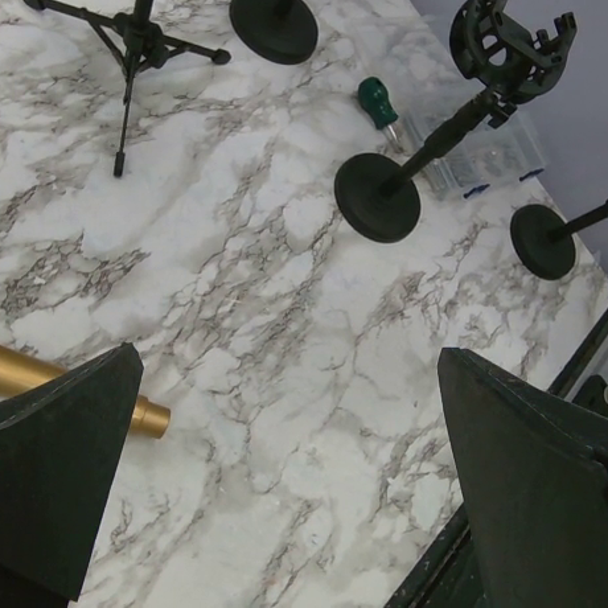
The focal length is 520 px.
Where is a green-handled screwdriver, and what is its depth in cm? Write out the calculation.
Location: (373, 98)
Edges: (364, 79), (400, 150)
Apparent span = √((400 - 364)² + (150 - 79)²) = 80 px
Physical span ≈ 9.4 cm
Depth = focal length · physical span / apparent span = 520 · 9.4 / 80 = 61.1 cm
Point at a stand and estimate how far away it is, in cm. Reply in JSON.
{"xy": [274, 23], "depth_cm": 59.8}
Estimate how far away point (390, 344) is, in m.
0.546
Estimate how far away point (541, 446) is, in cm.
8.6
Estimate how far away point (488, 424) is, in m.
0.110
